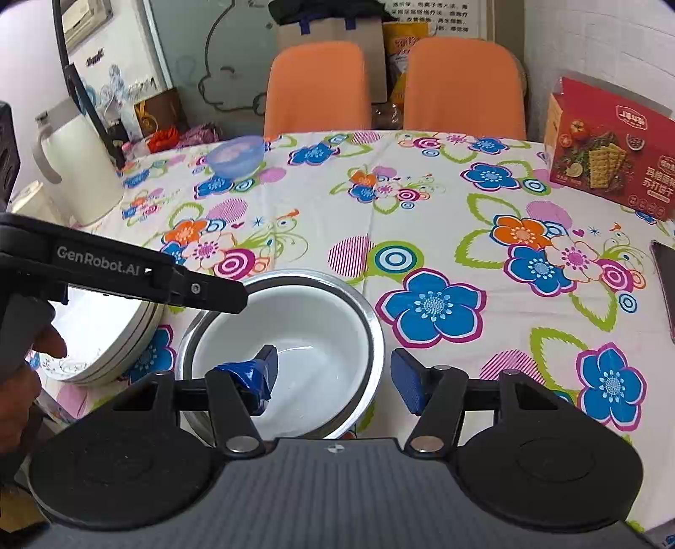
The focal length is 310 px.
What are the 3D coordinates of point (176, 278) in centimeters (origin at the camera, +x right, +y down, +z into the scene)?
(-6.4, 0.1, 11.4)

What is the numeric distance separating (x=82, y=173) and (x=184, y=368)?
51.2 cm

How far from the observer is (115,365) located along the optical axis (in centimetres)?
22.2

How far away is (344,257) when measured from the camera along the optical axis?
0.31m

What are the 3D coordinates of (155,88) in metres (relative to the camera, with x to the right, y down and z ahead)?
(-1.134, -1.156, 1.450)

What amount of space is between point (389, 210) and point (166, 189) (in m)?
0.40

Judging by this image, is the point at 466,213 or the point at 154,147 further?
the point at 154,147

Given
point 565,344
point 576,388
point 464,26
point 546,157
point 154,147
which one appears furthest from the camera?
point 154,147

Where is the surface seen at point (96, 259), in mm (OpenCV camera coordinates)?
(-84, -6, 86)

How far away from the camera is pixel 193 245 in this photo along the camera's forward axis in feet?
1.19

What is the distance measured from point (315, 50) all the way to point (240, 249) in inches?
31.77

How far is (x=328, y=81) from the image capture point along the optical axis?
2.716 ft

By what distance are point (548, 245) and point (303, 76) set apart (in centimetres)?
88.4

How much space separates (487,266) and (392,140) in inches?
12.00

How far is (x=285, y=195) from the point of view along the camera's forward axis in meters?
0.41

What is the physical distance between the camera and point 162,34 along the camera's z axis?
1.17 meters

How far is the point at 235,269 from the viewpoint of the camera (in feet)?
1.05

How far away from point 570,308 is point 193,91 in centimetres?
193.1

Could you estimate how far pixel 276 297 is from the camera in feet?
0.66

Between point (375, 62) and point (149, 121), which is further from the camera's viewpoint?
point (149, 121)

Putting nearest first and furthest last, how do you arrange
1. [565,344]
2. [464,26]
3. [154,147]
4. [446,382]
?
[446,382], [565,344], [464,26], [154,147]

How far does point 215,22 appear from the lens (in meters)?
1.12

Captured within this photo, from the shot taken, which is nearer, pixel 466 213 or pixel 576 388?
pixel 576 388
